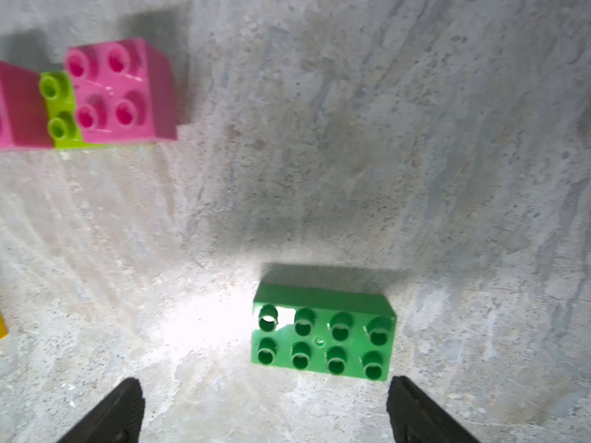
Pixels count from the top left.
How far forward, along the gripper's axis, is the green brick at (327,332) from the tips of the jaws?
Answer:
3.0 centimetres
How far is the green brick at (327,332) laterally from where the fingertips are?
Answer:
2.9 centimetres right
